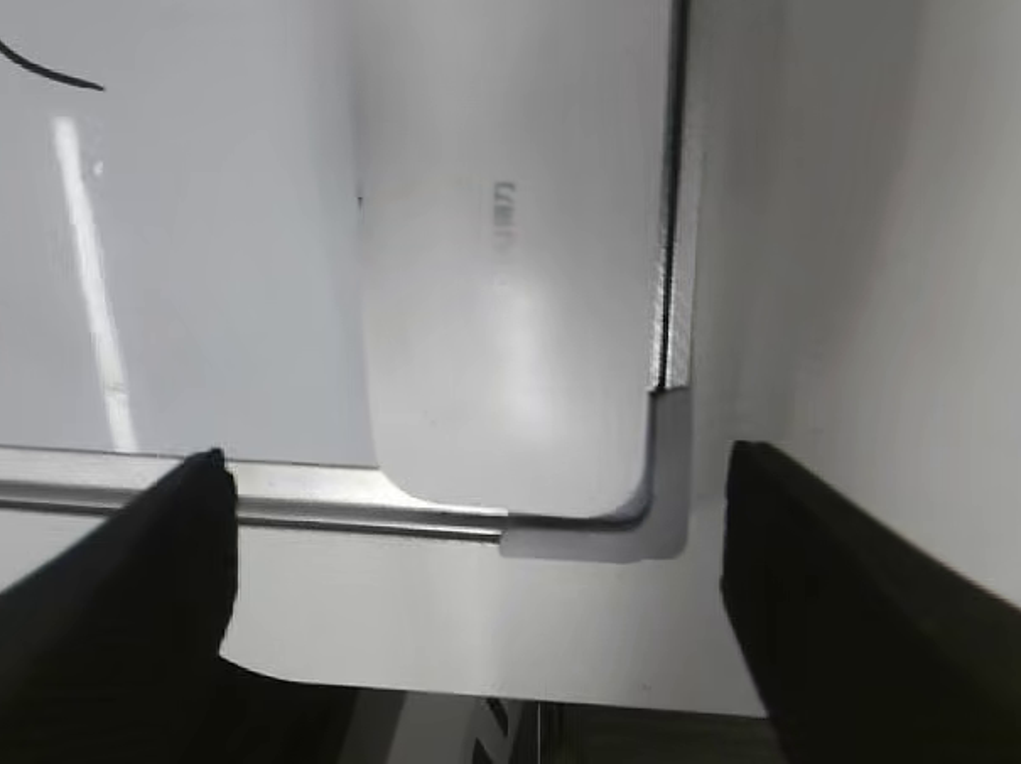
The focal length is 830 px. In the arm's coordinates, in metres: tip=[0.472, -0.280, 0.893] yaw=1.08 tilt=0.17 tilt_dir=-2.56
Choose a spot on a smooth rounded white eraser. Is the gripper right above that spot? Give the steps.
Smooth rounded white eraser: pixel (507, 242)
Spot straight below the gripper: (513, 354)
Offset right in the picture: about -0.002 m
Offset up in the picture: about 0.024 m
Picture right, in the arm's axes = (cos(yaw), sin(yaw)) = (cos(1.08), sin(1.08)) = (0.471, 0.882)
Picture up, in the arm's axes = (-sin(yaw), cos(yaw)) = (-0.882, 0.471)
Move = offset right * picture right + offset up * picture up = -0.002 * (0.471, 0.882) + 0.024 * (-0.882, 0.471) = (-0.022, 0.010) m
Goal = tip + move = (0.472, -0.280) + (-0.022, 0.010) = (0.450, -0.270) m
Distance to move = sqrt((-0.022)^2 + 0.010^2) = 0.024 m
Lined up (within 0.02 m)? 0.024 >= 0.02, so no
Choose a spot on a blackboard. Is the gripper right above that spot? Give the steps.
Blackboard: pixel (161, 260)
Spot straight below the gripper: (513, 354)
Offset right in the picture: about -0.094 m
Offset up in the picture: about 0.008 m
Picture right, in the arm's axes = (cos(yaw), sin(yaw)) = (cos(1.08), sin(1.08)) = (0.471, 0.882)
Picture up, in the arm's axes = (-sin(yaw), cos(yaw)) = (-0.882, 0.471)
Move = offset right * picture right + offset up * picture up = -0.094 * (0.471, 0.882) + 0.008 * (-0.882, 0.471) = (-0.051, -0.079) m
Goal = tip + move = (0.472, -0.280) + (-0.051, -0.079) = (0.421, -0.359) m
Distance to move = sqrt((-0.051)^2 + (-0.079)^2) = 0.094 m
Lined up (within 0.02 m)? 0.094 >= 0.02, so no
